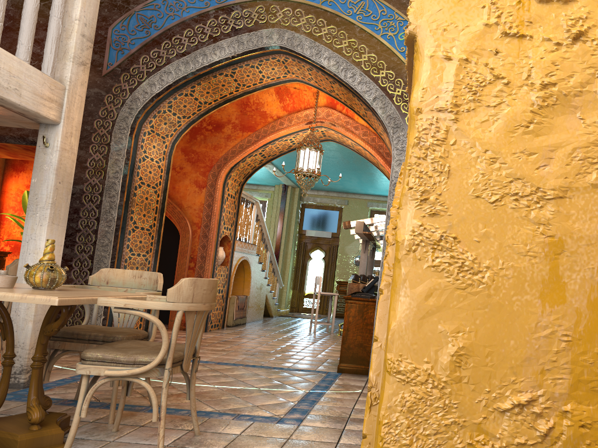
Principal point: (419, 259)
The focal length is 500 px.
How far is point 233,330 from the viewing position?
419 inches

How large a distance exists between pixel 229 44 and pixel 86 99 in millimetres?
2109

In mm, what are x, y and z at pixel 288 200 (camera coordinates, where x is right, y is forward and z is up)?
(-4556, 17275, 2060)

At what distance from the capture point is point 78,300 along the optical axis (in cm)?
296

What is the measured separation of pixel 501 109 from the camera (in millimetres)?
986

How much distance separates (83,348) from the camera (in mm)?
3803

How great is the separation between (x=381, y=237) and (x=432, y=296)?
1385 cm

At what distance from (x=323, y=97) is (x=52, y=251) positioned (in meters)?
7.29

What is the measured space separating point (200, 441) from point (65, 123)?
338cm

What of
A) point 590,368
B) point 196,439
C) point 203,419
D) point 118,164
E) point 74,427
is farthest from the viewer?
point 118,164

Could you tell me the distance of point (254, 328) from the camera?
37.7 feet

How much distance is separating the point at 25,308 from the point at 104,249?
2219 mm

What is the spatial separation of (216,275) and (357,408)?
6.49 metres

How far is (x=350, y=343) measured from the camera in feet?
22.3

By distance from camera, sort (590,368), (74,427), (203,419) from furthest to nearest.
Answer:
1. (203,419)
2. (74,427)
3. (590,368)

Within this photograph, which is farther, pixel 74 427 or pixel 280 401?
pixel 280 401

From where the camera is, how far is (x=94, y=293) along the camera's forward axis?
3.35 meters

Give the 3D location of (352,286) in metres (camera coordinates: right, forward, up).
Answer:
(-1.48, 11.17, -0.60)

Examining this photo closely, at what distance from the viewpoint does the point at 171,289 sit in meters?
3.12

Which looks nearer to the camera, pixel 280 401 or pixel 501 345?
pixel 501 345

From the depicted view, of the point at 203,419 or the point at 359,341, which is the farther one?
the point at 359,341

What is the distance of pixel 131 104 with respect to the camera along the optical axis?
22.2ft

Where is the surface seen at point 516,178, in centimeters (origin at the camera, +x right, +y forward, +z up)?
(19, 98, 16)
